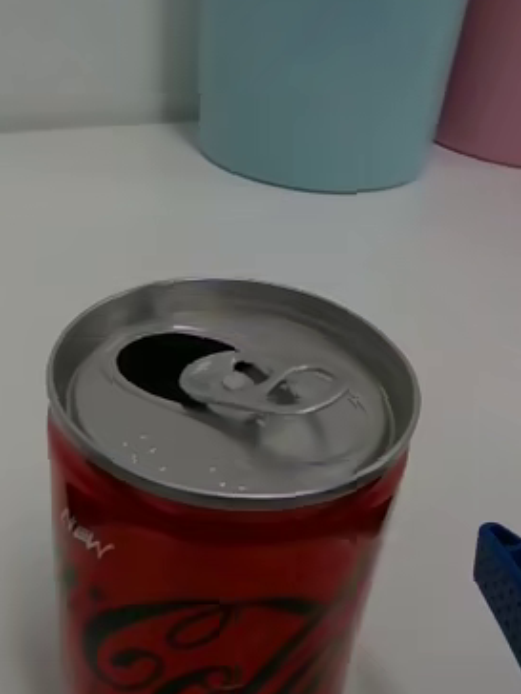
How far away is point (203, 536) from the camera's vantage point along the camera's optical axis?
9.3 cm

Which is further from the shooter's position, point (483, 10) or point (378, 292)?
point (483, 10)

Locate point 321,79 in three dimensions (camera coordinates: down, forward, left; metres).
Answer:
(-0.148, 0.415, -0.033)

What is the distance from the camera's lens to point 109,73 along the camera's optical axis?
1.625 feet

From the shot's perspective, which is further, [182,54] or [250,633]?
[182,54]

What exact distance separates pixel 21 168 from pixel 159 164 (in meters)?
0.084

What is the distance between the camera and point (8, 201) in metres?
0.400

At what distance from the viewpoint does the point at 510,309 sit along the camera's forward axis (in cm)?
34.2

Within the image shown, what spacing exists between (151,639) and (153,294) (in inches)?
2.11

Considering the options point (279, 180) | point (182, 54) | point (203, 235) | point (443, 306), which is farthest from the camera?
point (182, 54)

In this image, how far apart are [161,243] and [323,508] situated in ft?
0.958

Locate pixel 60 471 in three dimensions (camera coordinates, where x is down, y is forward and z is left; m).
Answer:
(0.018, 0.103, 0.028)

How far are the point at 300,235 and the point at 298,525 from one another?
31.1cm

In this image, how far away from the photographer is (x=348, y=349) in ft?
0.405

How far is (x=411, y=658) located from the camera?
0.593 ft

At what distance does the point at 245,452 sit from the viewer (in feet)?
0.322

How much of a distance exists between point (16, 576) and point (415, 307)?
21.2cm

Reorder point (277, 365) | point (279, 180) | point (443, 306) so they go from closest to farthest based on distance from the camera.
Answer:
point (277, 365) < point (443, 306) < point (279, 180)

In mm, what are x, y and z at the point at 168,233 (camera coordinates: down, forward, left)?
(-58, 382, 47)

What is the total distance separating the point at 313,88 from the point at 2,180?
18.5 cm

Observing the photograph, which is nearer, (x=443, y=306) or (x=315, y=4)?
(x=443, y=306)

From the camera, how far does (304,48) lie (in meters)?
0.408

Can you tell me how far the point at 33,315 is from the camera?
11.88 inches
